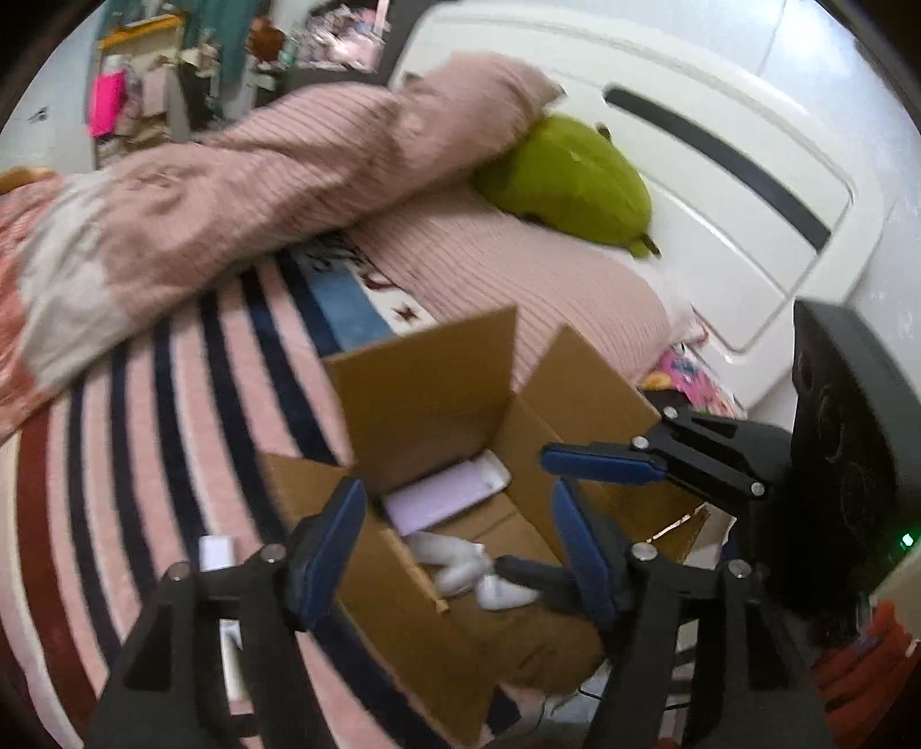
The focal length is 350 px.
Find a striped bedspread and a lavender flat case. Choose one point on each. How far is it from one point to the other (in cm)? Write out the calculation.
Striped bedspread: pixel (172, 403), depth ≈ 28.1 cm
Lavender flat case: pixel (446, 498), depth ≈ 28.1 cm
Offset across the image ≈ 29.9 cm
Depth offset = 28.1 − 28.1 = 0.0 cm
Distance = √(offset across the image² + depth offset²) = √(29.9² + 0.0²) = 29.9 cm
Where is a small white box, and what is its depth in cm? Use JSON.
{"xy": [217, 551], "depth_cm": 21.0}
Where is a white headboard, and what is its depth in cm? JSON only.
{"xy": [719, 190], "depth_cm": 42.8}
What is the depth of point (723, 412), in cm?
47.7
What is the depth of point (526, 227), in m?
0.555
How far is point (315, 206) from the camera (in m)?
0.407
